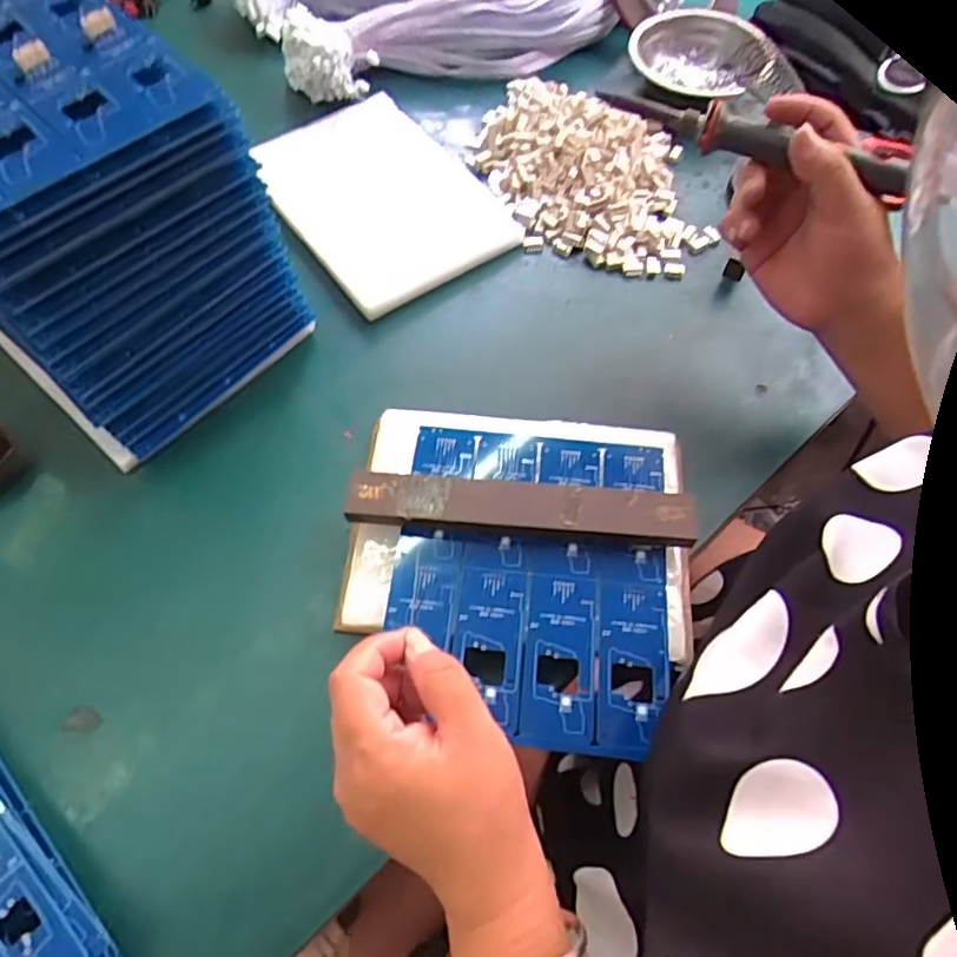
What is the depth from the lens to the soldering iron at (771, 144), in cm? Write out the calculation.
Edge pixels: (598, 96), (909, 180)
True size parallel to the image plane ≈ 17.7 cm
Size in the image = √((909 − 598)² + (180 − 96)²) = 322 px
Focal length ≈ 660 px
Depth = focal length × true size / size in the image = 660 × 17.7 / 322 = 36.3 cm
